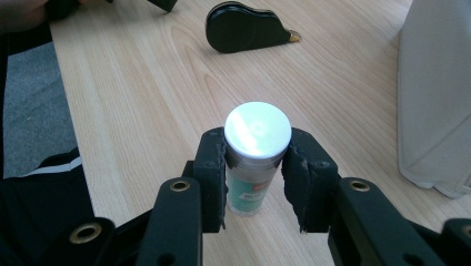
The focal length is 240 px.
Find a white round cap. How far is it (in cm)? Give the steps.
Location: (257, 129)
Edges: (224, 130), (290, 130)
Size in pixels = 290 - 224 = 66 px
True size ≈ 2.5 cm
Distance = focal length * true size / size in pixels = 240 * 2.5 / 66 = 9.1 cm
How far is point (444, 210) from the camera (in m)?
0.167
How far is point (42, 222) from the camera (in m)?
0.238
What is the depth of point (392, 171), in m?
0.182
